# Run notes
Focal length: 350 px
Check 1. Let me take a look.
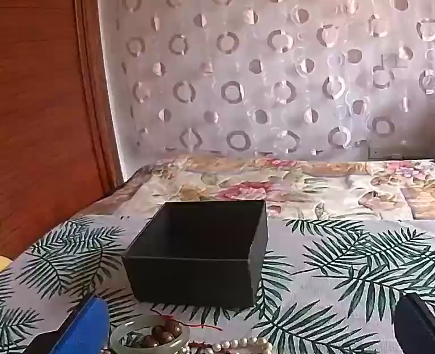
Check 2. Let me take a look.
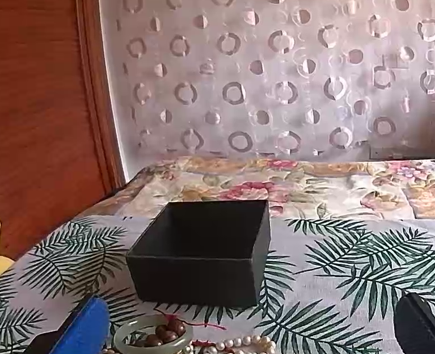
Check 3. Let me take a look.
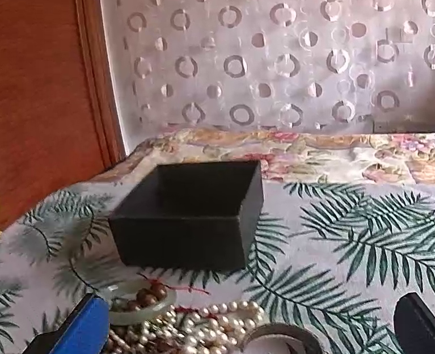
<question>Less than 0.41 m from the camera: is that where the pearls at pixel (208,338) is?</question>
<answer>Yes.</answer>
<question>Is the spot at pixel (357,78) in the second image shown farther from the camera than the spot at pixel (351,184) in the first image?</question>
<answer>Yes.</answer>
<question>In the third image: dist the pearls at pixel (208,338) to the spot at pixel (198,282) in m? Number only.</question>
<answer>0.09</answer>
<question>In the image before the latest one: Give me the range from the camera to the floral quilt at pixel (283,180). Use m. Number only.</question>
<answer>1.38</answer>
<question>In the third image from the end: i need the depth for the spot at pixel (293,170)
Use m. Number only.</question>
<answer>1.47</answer>
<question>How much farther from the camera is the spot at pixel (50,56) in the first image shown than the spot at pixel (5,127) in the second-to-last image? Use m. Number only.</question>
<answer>0.19</answer>
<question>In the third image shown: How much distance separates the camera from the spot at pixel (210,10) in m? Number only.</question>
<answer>2.03</answer>
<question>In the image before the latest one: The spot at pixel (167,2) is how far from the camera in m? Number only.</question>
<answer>2.10</answer>
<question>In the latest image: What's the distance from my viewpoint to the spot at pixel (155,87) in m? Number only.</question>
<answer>2.34</answer>
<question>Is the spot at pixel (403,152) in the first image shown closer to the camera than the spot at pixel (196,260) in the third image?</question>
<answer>No.</answer>
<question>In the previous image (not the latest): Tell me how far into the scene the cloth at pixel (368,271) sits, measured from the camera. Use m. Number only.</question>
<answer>0.34</answer>
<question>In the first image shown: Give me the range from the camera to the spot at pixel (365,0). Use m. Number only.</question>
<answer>1.76</answer>
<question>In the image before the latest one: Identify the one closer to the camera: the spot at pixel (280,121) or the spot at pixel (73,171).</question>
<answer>spot at pixel (73,171)</answer>
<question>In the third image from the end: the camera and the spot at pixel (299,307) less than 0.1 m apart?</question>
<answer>No.</answer>
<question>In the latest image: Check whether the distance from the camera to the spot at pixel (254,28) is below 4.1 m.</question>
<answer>Yes.</answer>
